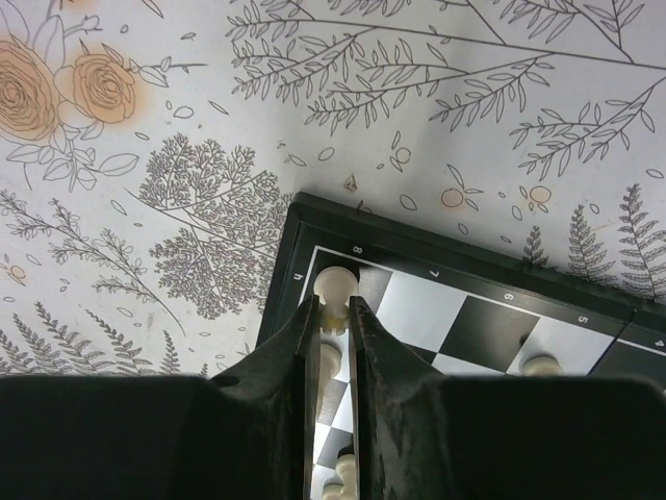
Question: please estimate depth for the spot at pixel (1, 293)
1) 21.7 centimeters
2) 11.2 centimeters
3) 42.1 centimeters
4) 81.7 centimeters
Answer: 1)

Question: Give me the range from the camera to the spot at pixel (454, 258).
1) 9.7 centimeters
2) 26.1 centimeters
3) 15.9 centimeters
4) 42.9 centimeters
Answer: 3)

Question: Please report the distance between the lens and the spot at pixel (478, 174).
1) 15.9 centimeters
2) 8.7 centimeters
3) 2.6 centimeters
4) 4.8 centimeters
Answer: 1)

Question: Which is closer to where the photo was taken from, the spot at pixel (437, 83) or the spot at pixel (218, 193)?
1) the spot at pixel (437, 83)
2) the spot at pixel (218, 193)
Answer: 1)

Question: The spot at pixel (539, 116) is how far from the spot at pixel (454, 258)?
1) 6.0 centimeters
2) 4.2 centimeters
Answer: 1)

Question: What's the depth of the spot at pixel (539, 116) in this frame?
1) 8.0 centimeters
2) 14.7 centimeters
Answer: 2)

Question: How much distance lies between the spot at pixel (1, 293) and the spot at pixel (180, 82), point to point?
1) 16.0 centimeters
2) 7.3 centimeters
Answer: 1)

